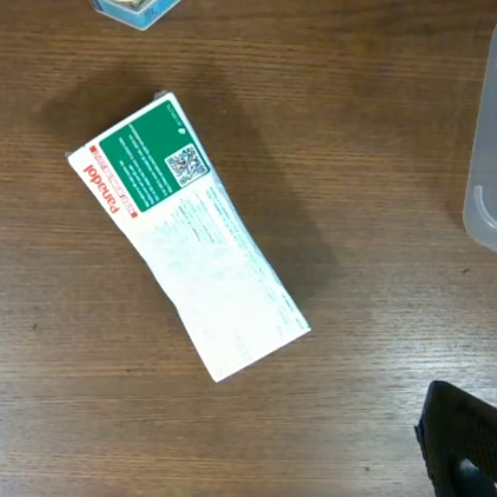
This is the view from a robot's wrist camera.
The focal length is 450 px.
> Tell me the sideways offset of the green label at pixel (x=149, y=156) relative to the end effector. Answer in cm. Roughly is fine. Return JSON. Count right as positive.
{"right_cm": -2}
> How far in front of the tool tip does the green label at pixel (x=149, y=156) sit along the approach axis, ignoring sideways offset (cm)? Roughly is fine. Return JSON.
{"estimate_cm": 11}
